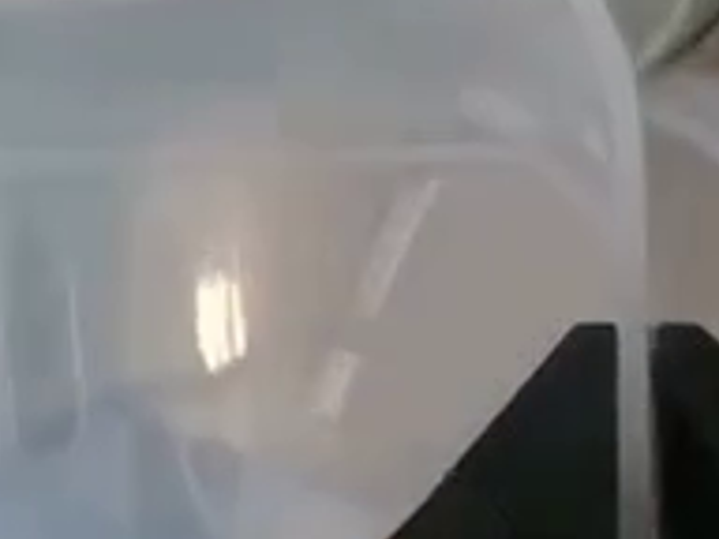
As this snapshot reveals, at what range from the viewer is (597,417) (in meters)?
0.085

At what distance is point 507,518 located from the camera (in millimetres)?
70

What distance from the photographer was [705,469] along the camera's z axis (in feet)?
0.265

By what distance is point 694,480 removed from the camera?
8.3 centimetres

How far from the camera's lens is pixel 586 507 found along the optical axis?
7.1 cm
